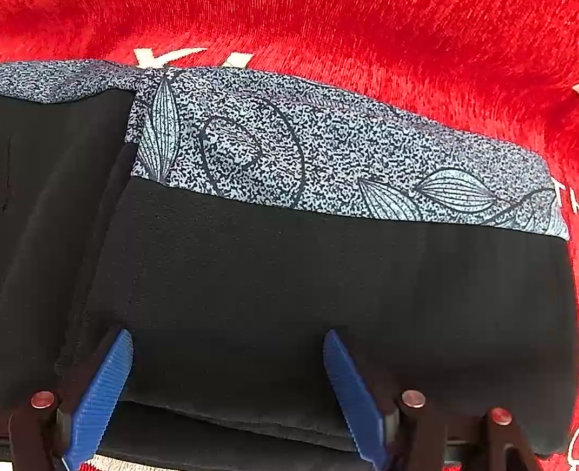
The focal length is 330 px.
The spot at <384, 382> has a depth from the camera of eighty-six millimetres.
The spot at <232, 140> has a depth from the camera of one hundred forty-three millimetres.
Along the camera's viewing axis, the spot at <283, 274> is one hundred twenty-nine millimetres out.
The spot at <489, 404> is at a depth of one hundred twelve millimetres.
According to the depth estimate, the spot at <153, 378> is one hundred five millimetres from the camera.
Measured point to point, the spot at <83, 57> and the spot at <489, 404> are three hundred fifty-six millimetres apart.
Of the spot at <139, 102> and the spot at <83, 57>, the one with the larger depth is the spot at <83, 57>.
